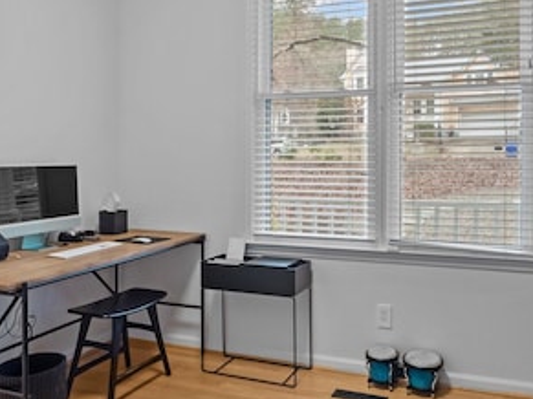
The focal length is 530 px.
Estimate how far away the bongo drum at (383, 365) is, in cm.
279.1
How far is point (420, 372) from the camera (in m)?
2.706
